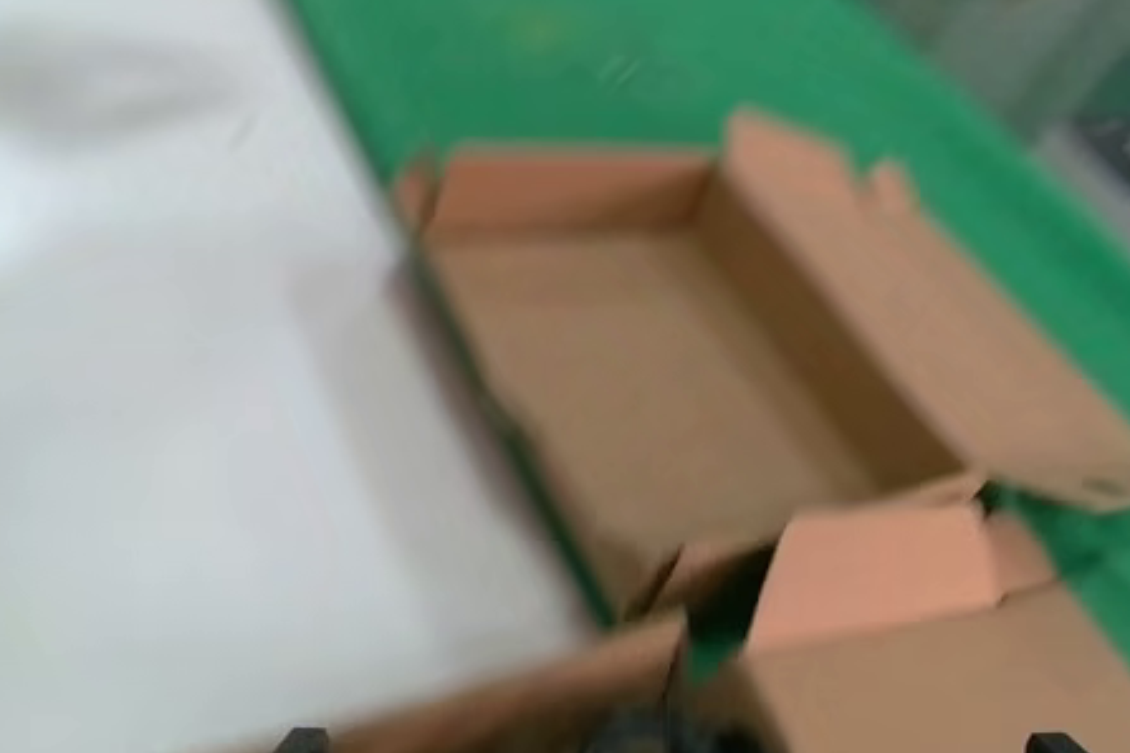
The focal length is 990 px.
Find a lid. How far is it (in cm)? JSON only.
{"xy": [969, 362], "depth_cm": 58.3}
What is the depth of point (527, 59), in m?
0.699
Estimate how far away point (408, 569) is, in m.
0.386
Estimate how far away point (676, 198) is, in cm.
58.1
